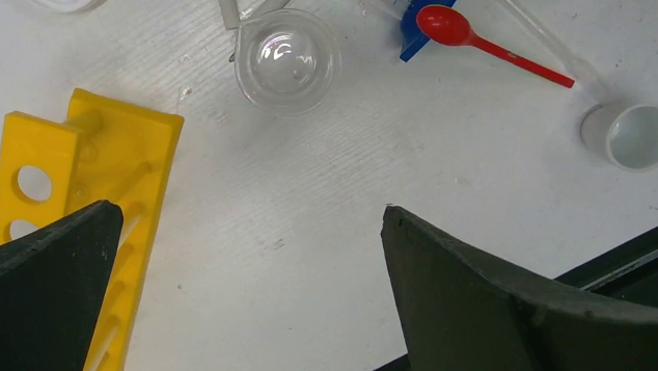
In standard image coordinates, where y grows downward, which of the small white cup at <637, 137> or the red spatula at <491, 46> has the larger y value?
The small white cup
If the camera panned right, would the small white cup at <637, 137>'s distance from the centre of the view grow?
No
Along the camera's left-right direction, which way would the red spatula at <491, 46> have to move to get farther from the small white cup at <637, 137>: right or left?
Left
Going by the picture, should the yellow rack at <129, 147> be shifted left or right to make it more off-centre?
Left
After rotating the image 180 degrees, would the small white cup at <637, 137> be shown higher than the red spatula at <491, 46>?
Yes
